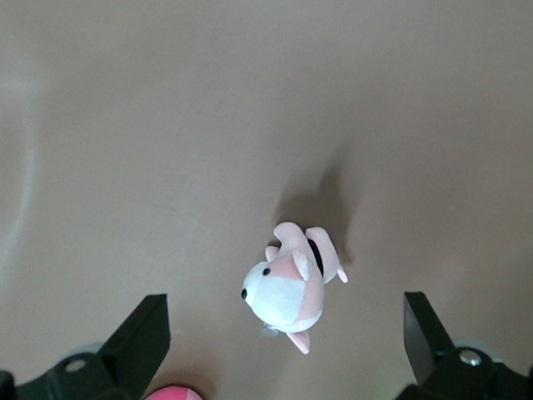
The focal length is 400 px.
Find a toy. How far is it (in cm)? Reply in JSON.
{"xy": [283, 286], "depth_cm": 52.8}
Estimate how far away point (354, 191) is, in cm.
64.3
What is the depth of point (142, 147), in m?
0.608
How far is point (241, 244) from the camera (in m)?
0.671
